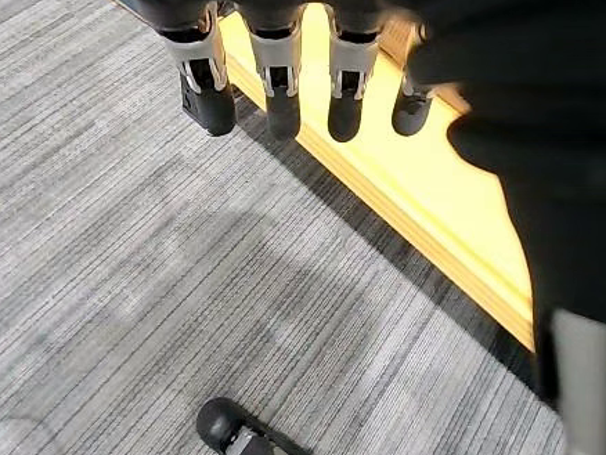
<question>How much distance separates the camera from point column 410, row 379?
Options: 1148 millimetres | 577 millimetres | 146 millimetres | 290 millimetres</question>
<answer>577 millimetres</answer>
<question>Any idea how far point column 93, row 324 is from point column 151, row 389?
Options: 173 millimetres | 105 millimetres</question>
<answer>105 millimetres</answer>
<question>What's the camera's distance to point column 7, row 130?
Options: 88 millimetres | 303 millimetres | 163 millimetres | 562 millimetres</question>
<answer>562 millimetres</answer>
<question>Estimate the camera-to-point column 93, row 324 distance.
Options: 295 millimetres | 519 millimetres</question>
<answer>519 millimetres</answer>
